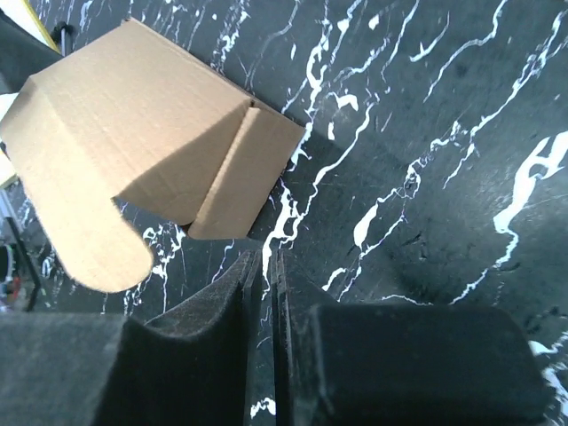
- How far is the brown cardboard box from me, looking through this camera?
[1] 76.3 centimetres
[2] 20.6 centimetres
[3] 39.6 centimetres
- [2] 20.6 centimetres
